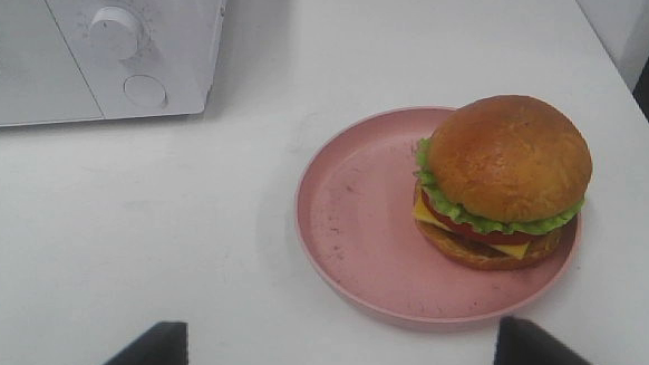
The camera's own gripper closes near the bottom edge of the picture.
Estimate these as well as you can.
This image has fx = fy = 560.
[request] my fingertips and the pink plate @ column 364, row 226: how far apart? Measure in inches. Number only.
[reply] 12.7
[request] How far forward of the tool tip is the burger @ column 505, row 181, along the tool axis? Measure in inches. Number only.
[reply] 8.8
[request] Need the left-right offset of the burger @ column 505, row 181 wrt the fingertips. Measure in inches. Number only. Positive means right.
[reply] +4.2
